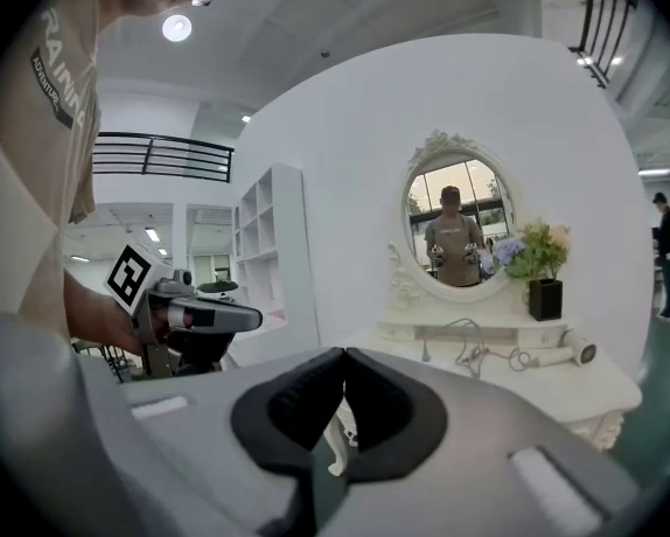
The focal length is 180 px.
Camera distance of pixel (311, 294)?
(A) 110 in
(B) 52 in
(B) 52 in
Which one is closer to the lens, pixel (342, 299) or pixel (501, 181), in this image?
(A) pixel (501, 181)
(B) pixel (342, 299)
(A) pixel (501, 181)
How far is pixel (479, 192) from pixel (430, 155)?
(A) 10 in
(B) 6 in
(A) 10 in
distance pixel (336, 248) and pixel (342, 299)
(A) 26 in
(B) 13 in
(B) 13 in
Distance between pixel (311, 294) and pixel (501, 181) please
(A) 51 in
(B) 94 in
(A) 51 in
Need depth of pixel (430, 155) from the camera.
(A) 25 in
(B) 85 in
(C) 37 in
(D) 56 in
(A) 25 in
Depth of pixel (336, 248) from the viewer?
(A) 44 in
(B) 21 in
(A) 44 in
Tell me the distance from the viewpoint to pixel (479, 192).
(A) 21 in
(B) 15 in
(A) 21 in
